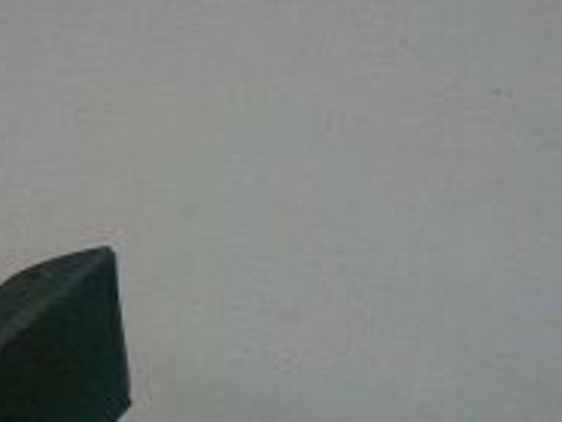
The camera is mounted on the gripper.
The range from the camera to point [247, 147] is 25cm.
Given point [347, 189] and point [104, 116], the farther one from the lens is point [104, 116].
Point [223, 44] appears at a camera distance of 32cm.
